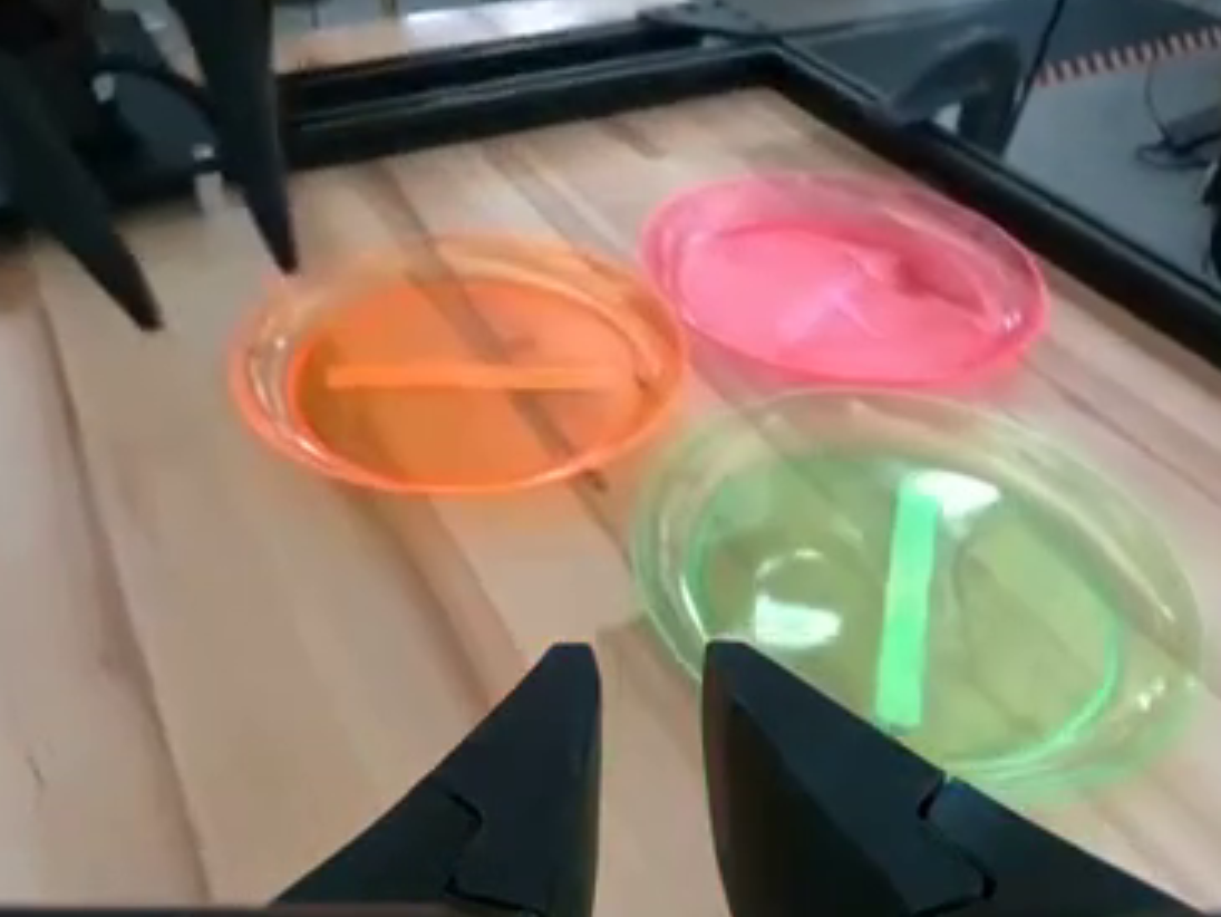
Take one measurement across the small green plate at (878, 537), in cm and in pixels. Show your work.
True size ≈ 16.3 cm
Edges: (664, 466), (1196, 685)
Size in the image = √((1196 - 664)² + (685 - 466)²) = 575 px
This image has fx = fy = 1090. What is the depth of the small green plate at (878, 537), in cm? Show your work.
Distance = focal length × true size / size in the image = 1090 × 16.3 / 575 = 30.9 cm
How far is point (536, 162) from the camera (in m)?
0.517
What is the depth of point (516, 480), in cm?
34.2
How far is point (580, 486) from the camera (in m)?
0.345
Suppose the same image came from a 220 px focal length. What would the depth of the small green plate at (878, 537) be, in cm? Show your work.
Distance = focal length × true size / size in the image = 220 × 16.3 / 575 = 6.2 cm
